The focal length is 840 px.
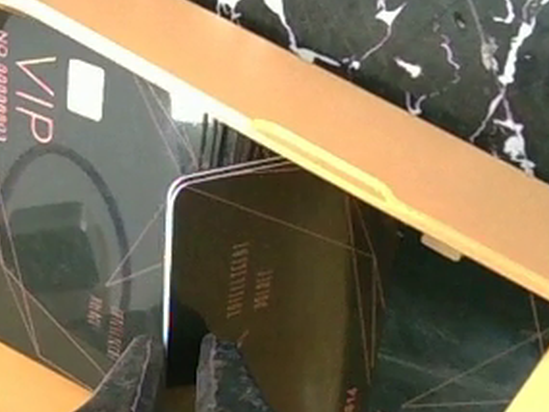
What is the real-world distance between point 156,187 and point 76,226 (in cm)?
2.7

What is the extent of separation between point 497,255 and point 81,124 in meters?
0.090

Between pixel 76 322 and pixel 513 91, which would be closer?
pixel 513 91

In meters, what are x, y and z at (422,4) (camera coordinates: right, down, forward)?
(0.027, -0.037, 0.159)

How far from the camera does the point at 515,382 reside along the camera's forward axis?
170mm

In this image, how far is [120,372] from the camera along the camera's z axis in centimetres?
12.1

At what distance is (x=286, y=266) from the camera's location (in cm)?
14.8

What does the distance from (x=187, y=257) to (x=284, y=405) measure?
0.045 metres

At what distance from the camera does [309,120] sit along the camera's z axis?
13.7cm

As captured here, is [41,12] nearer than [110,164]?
Yes

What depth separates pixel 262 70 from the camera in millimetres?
149

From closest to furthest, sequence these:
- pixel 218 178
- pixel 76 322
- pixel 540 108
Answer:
pixel 218 178
pixel 540 108
pixel 76 322

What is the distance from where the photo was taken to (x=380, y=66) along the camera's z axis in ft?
0.546

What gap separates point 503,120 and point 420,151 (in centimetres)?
2.6

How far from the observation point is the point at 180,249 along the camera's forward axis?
128 mm

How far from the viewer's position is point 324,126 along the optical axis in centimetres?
13.6

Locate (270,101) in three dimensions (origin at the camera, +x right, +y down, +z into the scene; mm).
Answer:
(-1, -17, 139)

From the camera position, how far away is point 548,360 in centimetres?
16.6

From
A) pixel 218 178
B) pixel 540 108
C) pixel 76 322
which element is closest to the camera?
pixel 218 178

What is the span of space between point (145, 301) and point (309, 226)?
0.155 ft

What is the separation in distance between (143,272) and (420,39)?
2.87 inches

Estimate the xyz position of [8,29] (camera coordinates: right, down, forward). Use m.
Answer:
(-0.054, -0.036, 0.168)
